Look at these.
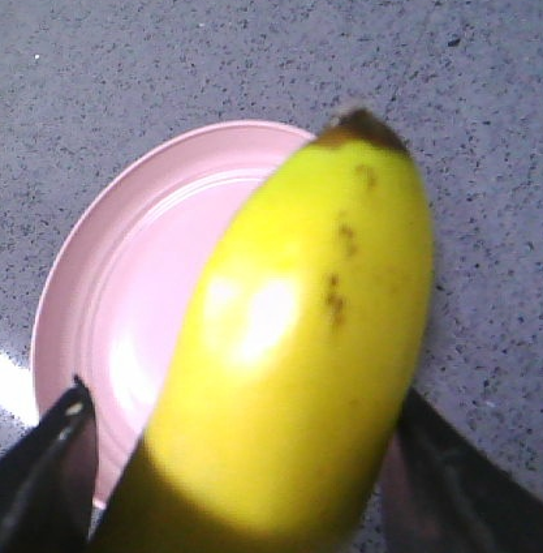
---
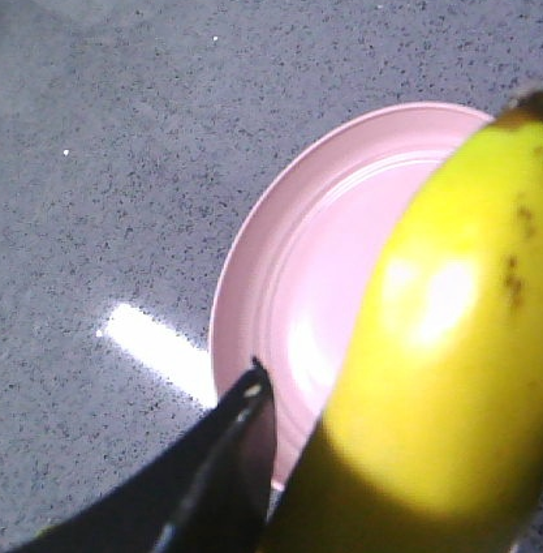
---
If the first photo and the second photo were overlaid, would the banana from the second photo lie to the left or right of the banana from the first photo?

Right

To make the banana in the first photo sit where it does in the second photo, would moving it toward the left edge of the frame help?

No

